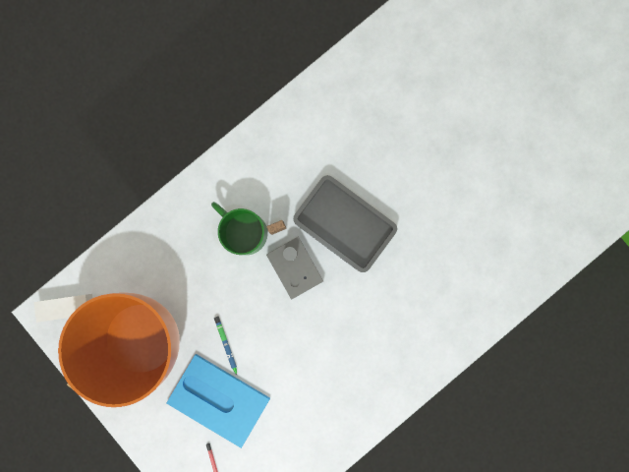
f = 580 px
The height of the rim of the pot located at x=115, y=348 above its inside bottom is 5.4 inches.
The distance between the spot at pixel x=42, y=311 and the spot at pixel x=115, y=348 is 5.6 inches.
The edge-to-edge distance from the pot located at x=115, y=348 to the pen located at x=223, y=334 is 2.6 inches.
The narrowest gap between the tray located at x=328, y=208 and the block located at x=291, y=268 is 0.6 inches.
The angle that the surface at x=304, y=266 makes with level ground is 0 deg.
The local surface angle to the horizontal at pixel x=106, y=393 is 86 deg.
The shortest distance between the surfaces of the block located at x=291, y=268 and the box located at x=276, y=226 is 0.9 inches.
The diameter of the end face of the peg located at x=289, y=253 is 1.0 inches.
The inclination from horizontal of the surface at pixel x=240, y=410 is 0 deg.
